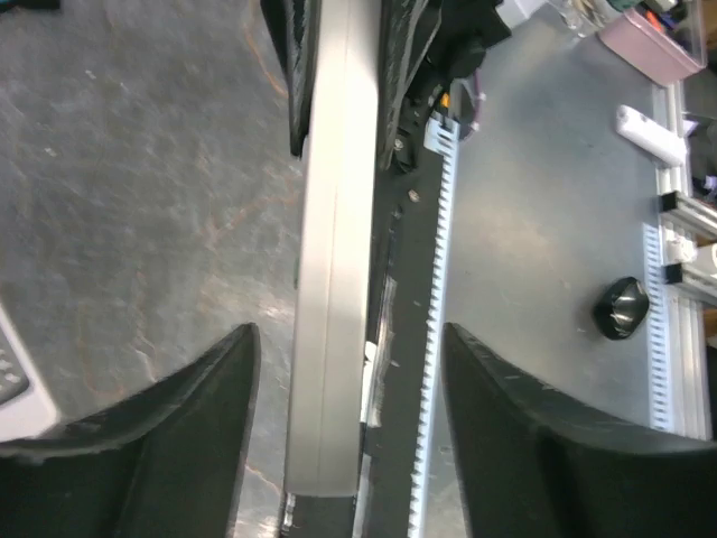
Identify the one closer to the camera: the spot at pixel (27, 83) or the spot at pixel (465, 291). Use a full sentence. When the spot at pixel (27, 83) and the spot at pixel (465, 291) are compared by distance to the camera, the closer is the spot at pixel (27, 83).
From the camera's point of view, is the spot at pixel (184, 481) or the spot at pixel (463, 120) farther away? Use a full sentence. For the spot at pixel (463, 120) versus the spot at pixel (184, 481), the deeper object is the spot at pixel (463, 120).
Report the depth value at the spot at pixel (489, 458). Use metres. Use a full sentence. From where the picture was taken, the spot at pixel (489, 458) is about 0.094 metres away.
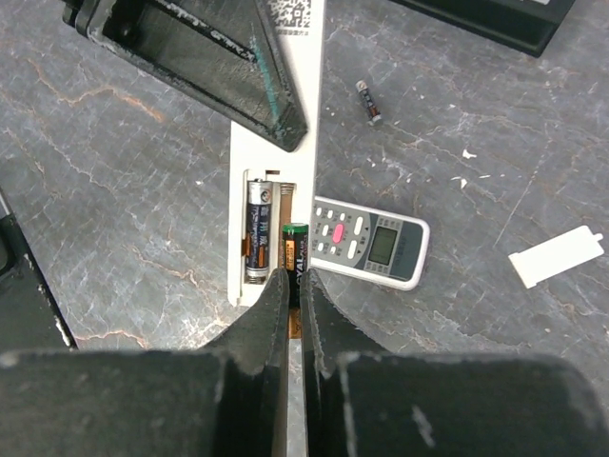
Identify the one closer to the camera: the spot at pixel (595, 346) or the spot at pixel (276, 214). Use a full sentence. When the spot at pixel (595, 346) and the spot at pixel (276, 214) are compared by distance to the camera, the closer is the spot at pixel (276, 214).
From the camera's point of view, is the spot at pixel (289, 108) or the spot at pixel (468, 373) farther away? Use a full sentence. For the spot at pixel (468, 373) versus the spot at pixel (289, 108), the deeper object is the spot at pixel (289, 108).
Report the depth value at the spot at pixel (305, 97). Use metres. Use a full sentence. From where the picture was taken, the spot at pixel (305, 97) is about 0.161 metres away.
